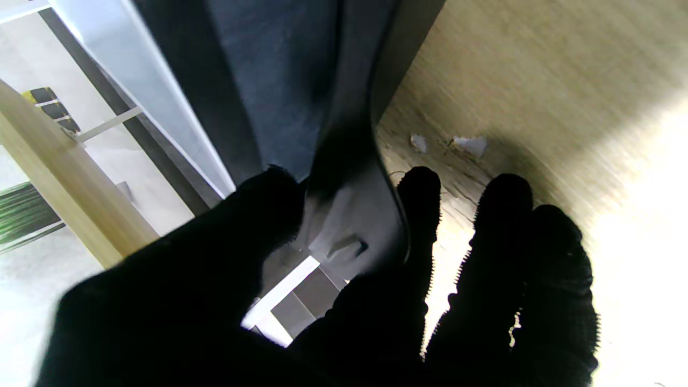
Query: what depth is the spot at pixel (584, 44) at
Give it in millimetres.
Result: 68
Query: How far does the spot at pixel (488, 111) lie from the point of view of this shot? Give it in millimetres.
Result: 96
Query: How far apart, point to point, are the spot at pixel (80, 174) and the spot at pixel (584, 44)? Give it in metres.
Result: 0.413
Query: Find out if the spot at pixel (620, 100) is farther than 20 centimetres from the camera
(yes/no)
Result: No
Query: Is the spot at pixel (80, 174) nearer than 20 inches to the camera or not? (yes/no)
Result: Yes
